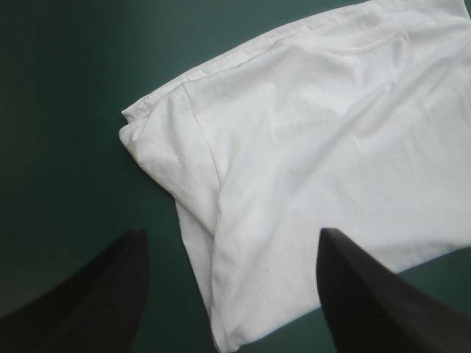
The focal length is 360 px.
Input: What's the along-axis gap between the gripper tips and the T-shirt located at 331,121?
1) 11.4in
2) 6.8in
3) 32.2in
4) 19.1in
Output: 1
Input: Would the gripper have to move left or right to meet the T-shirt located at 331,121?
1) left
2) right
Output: 2
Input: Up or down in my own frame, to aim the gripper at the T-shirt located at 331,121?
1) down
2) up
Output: 1
